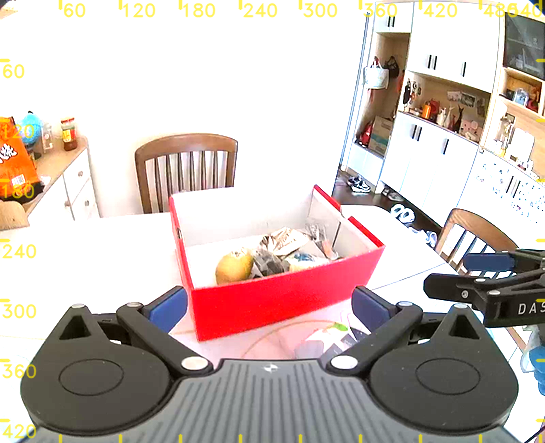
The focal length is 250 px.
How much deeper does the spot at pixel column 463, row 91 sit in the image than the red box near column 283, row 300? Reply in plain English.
In this image, the spot at pixel column 463, row 91 is behind the red box near column 283, row 300 by roughly 130 cm.
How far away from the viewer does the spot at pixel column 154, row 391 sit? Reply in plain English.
From the lens, the spot at pixel column 154, row 391 is about 4 cm away.
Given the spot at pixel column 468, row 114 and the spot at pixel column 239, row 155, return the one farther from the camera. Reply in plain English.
In this photo, of the spot at pixel column 468, row 114 and the spot at pixel column 239, row 155, the more distant one is the spot at pixel column 468, row 114.
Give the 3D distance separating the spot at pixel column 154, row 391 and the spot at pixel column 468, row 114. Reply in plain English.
Measured point to point, the spot at pixel column 154, row 391 and the spot at pixel column 468, row 114 are 263 cm apart.
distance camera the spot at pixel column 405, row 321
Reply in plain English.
The spot at pixel column 405, row 321 is at a depth of 8 cm.
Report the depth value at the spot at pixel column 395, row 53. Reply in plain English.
The distance between the lens and the spot at pixel column 395, row 53 is 223 cm.
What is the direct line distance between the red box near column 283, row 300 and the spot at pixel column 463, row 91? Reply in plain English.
The Euclidean distance from the red box near column 283, row 300 to the spot at pixel column 463, row 91 measures 260 cm.
